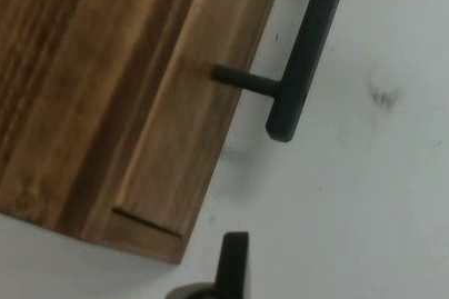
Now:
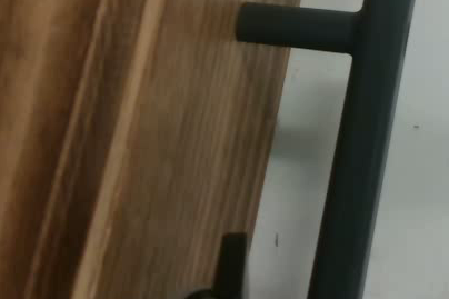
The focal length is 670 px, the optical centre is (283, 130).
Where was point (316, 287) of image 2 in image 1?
[307, 19]
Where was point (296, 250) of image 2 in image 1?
[287, 46]
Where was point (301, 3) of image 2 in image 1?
out of view
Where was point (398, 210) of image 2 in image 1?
[350, 28]
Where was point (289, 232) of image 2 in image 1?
[284, 36]
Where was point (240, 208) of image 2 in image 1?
[261, 7]
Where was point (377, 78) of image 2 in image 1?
out of view
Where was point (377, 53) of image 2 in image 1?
out of view
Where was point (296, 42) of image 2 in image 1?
out of view
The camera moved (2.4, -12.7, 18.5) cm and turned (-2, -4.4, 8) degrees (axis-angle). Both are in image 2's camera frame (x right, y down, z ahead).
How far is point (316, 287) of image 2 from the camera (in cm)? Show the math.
Match in image 1: (307, 19)
Lens distortion: small
Without the rotation = (307, 19) rotated by (2, 4.4, -8) degrees = (341, -12)
Parallax in y = -12 - 287 = -299 px
Pixels from centre = -12 - 130 = -142 px
Depth = (focal length · move down - pixels from centre · move ahead) / parallax = (670 · (-12.7) - (-142) · 18.5) / (-299) = (-8509 - (-2627)) / (-299) = -5882 / (-299) = 19.7 cm
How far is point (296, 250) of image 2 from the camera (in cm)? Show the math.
Match in image 1: (287, 46)
Lens distortion: small
Without the rotation = (287, 46) rotated by (2, 4.4, -8) degrees = (325, 19)
Parallax in y = 19 - 250 = -231 px
Pixels from centre = 19 - 130 = -111 px
Depth = (focal length · move down - pixels from centre · move ahead) / parallax = (670 · (-12.7) - (-111) · 18.5) / (-231) = (-8509 - (-2053.5)) / (-231) = -6455.5 / (-231) = 27.9 cm
